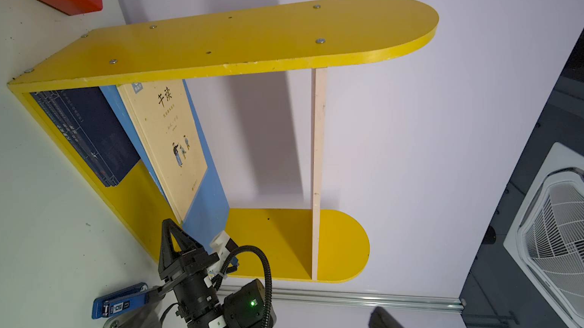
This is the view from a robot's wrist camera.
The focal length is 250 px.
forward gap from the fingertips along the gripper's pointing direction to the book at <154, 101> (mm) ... 347
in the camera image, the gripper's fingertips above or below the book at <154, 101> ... below
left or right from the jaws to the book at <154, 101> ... left
